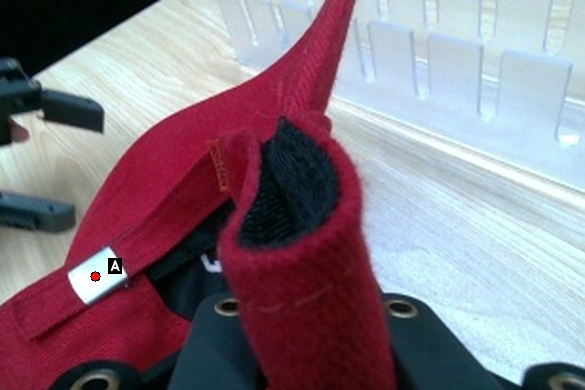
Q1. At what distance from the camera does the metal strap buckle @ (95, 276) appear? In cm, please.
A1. 21.5

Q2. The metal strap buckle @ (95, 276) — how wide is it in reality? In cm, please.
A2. 2.7

